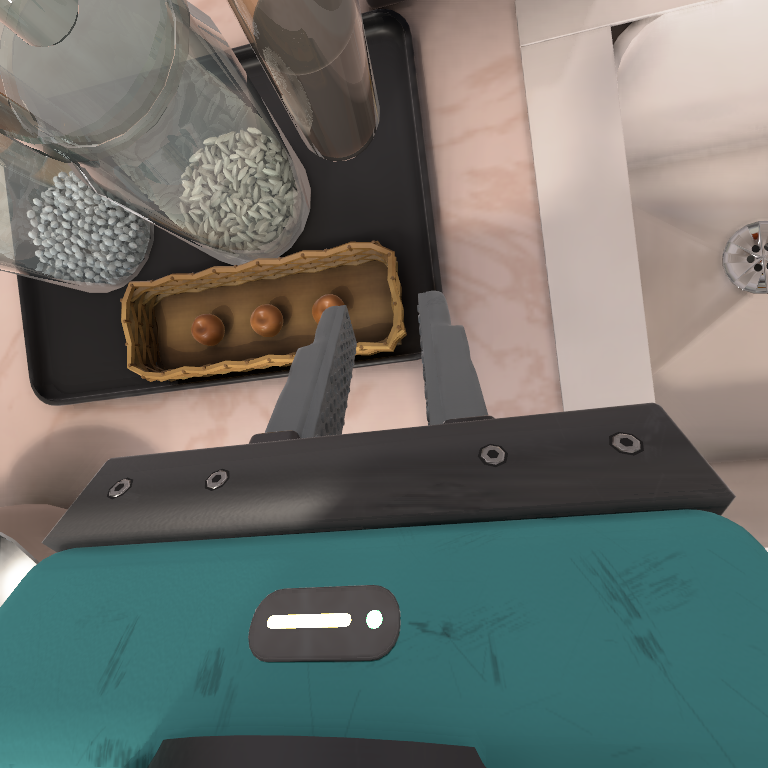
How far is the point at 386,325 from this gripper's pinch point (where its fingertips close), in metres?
0.068

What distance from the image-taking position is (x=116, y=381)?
249mm

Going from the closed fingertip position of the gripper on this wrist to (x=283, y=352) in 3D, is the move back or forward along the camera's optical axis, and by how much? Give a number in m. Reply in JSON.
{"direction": "forward", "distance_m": 0.077}

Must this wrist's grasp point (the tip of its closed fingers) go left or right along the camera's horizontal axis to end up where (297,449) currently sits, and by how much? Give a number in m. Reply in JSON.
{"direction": "left", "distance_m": 0.018}

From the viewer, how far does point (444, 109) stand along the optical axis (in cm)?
21.9

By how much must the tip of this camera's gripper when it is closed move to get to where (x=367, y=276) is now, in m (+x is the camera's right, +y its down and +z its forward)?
(-0.011, -0.039, 0.069)

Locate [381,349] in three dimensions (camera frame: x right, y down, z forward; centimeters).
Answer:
(-0.1, -2.0, 20.5)

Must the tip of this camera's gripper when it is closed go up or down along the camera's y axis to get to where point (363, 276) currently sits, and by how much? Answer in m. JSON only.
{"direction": "up", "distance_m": 0.039}

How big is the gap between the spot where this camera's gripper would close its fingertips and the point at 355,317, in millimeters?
74

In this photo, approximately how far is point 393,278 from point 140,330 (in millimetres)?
166

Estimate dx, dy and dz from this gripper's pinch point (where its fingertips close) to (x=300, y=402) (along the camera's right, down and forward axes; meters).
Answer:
(-0.024, 0.032, -0.051)

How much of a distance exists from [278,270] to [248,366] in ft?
0.202

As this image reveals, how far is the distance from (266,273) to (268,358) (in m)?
0.055

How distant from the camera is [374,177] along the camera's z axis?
221 mm

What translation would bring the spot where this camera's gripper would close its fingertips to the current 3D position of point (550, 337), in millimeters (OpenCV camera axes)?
(99, -1, 62)

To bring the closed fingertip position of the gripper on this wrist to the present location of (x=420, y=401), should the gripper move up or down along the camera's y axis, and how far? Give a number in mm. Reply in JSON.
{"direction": "down", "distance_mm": 38}

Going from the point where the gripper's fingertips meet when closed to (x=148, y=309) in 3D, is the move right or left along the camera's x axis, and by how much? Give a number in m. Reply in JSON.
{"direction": "left", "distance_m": 0.156}

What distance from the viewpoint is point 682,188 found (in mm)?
347

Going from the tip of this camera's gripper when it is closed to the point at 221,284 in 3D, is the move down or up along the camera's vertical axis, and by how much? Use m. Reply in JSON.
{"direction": "up", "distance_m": 0.037}

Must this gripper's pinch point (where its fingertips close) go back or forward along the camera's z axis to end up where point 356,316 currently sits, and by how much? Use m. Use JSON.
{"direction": "forward", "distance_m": 0.070}
